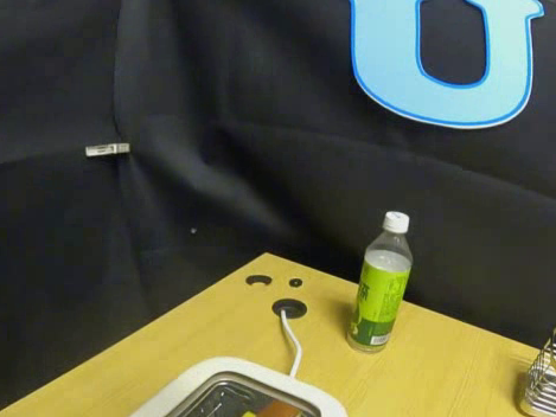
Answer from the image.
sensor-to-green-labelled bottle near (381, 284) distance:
47.4 cm
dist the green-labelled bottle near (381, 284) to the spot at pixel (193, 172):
52.3 cm
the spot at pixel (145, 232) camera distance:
89.0 cm
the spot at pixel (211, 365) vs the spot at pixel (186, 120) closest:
the spot at pixel (211, 365)
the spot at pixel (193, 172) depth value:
84.1 cm
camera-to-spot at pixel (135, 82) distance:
76.9 cm
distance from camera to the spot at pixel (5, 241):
59.9 cm
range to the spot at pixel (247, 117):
75.9 cm
